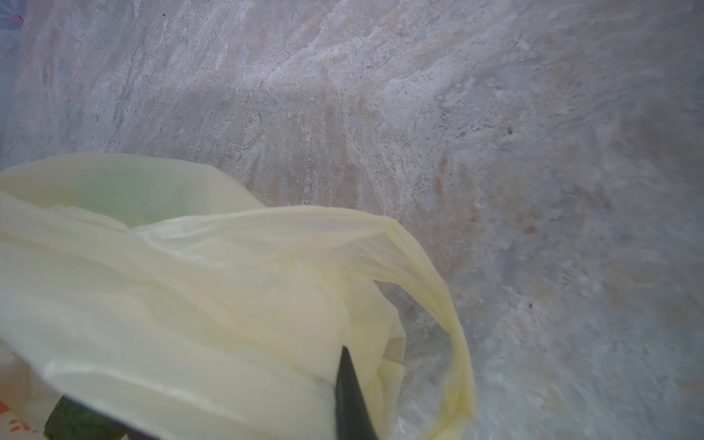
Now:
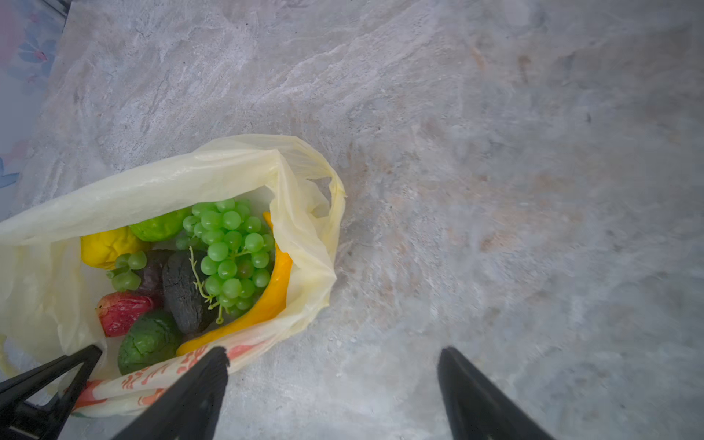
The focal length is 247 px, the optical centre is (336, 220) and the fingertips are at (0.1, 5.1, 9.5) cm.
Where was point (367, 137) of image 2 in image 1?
[480, 148]
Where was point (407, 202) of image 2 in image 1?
[574, 302]
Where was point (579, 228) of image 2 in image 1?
out of view
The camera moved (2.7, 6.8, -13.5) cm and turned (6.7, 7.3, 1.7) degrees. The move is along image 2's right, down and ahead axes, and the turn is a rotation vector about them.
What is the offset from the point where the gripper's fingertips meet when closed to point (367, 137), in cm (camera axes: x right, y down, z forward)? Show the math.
In image 1: (480, 148)
Lens distortion: small
Without the rotation = (480, 148) rotated by (-6.7, -7.3, -1.7) degrees = (436, 178)
Parallax in x = 436 - 367 = 69 px
Pixels from centre = 436 - 336 = 100 px
Depth = (focal length * move right - pixels from centre * move ahead) / parallax = (247 * 2.7 - 100 * (-13.5)) / 69 = (666.9 - (-1350)) / 69 = 2016.9 / 69 = 29.2 cm
Right of the camera ≈ 3.6 cm
Down from the camera ≈ -9.2 cm
Offset = (right, down, depth) - fingertips = (3.6, -9.2, 29.2) - (0.1, 5.1, 9.5) = (3.5, -14.3, 19.7) cm
If I closed now, would that point be between the fingertips? no
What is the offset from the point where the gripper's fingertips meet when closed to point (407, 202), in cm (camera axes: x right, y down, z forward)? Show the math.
In image 1: (574, 302)
Lens distortion: small
Without the rotation = (574, 302) rotated by (-6.7, -7.3, -1.7) degrees = (530, 318)
Parallax in x = 530 - 407 = 123 px
Pixels from centre = 530 - 336 = 194 px
Depth = (focal length * move right - pixels from centre * move ahead) / parallax = (247 * 2.7 - 194 * (-13.5)) / 123 = (666.9 - (-2619)) / 123 = 3285.9 / 123 = 26.7 cm
Right of the camera = (x - centre x) * depth / focal length = (407 - 336) * 26.7 / 247 = 7.7 cm
Down from the camera = (y - centre y) * depth / focal length = (202 - 220) * 26.7 / 247 = -1.9 cm
Offset = (right, down, depth) - fingertips = (7.7, -1.9, 26.7) - (0.1, 5.1, 9.5) = (7.6, -7.0, 17.2) cm
If I closed now, would that point be between the fingertips? no
